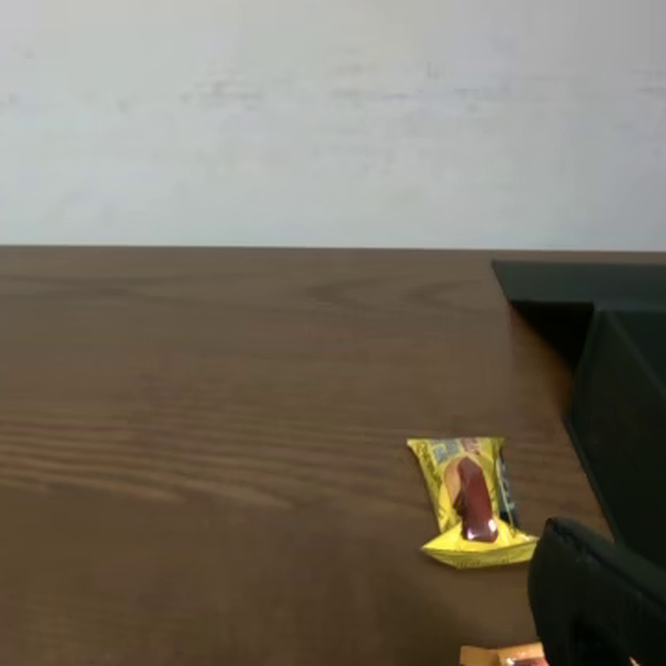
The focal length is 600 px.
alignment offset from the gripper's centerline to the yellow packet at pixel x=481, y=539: 10.5cm right / 13.1cm down.
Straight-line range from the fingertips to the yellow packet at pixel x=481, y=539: 21.3cm.
